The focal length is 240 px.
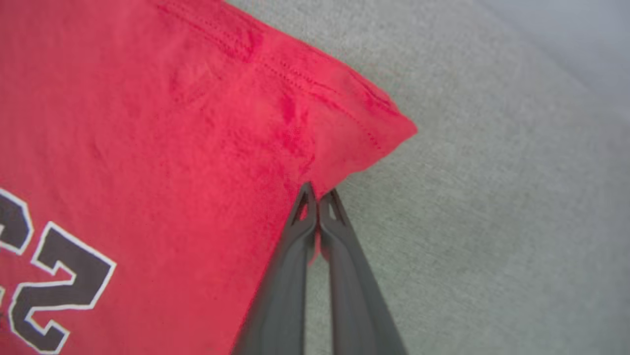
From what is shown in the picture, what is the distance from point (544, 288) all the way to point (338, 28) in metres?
0.204

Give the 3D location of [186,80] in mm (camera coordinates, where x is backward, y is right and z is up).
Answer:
(-122, -65, 48)

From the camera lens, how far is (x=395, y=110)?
0.129 meters

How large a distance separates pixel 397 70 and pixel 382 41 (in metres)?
0.018

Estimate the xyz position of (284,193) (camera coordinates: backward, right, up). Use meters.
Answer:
(-0.128, -0.015, -0.009)

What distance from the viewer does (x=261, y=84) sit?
0.123 m

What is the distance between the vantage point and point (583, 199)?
5.73 inches

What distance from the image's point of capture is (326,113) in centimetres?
12.2

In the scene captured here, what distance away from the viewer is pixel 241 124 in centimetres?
12.5

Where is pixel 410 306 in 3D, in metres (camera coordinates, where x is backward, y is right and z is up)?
(-0.141, 0.057, -0.078)

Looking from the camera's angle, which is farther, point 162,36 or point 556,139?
point 556,139

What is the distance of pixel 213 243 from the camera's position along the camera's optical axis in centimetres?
12.9

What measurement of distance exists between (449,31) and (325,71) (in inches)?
3.02

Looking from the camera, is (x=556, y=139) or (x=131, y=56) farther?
(x=556, y=139)

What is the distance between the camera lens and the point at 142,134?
123mm

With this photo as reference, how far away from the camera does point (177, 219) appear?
0.127 m

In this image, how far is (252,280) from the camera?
0.132m

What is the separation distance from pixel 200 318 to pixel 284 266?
0.104m

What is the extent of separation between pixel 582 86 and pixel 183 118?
24.0 centimetres

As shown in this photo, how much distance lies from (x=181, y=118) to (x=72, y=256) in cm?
9.8
